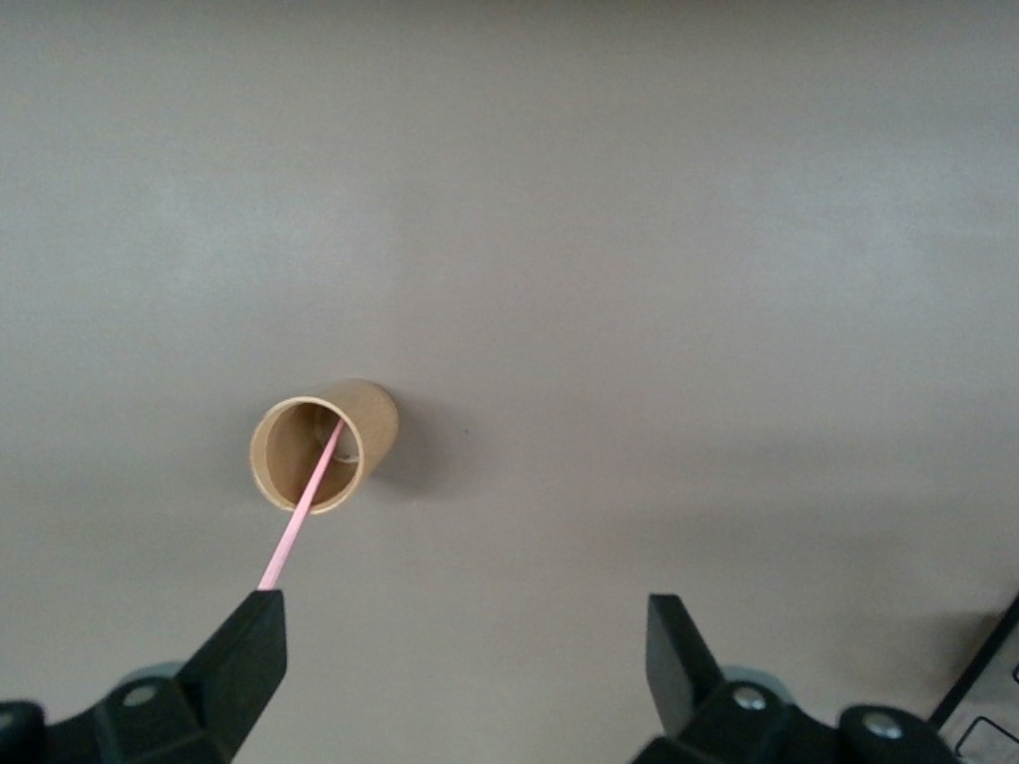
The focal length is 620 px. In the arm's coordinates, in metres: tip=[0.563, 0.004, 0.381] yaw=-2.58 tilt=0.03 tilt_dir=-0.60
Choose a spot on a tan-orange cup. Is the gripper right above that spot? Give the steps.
Tan-orange cup: pixel (292, 433)
Where the gripper would land: (502, 415)
Error right in the picture ≈ -0.160 m
Error up in the picture ≈ -0.003 m
Picture right, in the arm's axes = (cos(yaw), sin(yaw)) = (cos(-2.58), sin(-2.58)) = (-0.846, -0.533)
Picture up, in the arm's axes = (-sin(yaw), cos(yaw)) = (0.533, -0.846)
Move = error right * picture right + error up * picture up = -0.160 * (-0.846, -0.533) + (-0.003) * (0.533, -0.846) = (0.134, 0.088) m
Goal = tip + move = (0.563, 0.004) + (0.134, 0.088) = (0.697, 0.092) m
Length of the move = sqrt(0.134^2 + 0.088^2) = 0.160 m
Lined up (within 0.02 m)? 0.160 >= 0.02, so no
